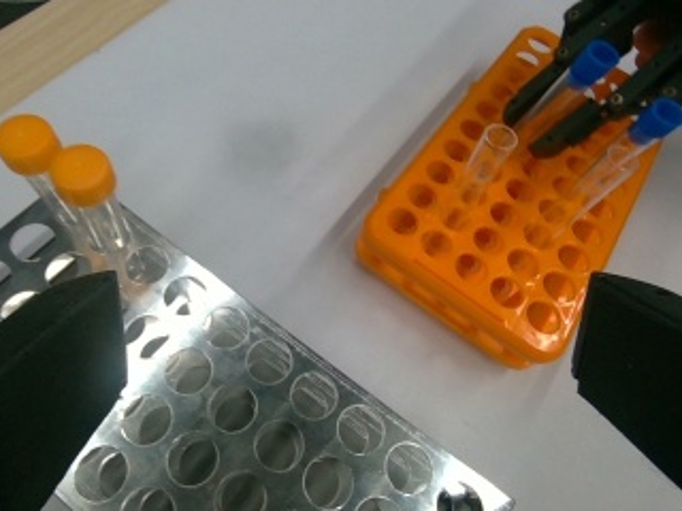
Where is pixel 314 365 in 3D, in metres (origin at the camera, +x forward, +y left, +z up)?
(0.195, 0.012, -0.046)

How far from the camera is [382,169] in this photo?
13.40 inches

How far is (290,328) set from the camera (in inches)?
10.86

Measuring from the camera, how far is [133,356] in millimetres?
183

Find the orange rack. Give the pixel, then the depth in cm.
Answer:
[504, 309], 25.0 cm

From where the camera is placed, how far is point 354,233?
1.027 feet

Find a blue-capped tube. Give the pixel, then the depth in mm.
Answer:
[655,120], 228 mm

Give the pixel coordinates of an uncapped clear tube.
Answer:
(495, 145)

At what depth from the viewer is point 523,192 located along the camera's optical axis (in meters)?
0.296

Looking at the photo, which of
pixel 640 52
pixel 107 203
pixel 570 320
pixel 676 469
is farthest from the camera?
pixel 640 52

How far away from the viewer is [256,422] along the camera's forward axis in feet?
0.592

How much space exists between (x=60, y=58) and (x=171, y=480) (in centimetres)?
36.0

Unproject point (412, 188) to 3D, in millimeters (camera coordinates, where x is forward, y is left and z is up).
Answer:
(278, -42, 40)

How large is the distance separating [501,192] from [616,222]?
0.072m

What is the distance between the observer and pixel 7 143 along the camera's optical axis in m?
0.157

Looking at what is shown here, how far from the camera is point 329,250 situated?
30.4 cm

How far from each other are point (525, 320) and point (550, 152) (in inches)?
3.94

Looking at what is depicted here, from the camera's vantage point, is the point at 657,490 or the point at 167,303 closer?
the point at 167,303

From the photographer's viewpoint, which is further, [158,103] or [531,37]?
[531,37]

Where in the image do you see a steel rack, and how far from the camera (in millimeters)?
(282, 424), 182 millimeters
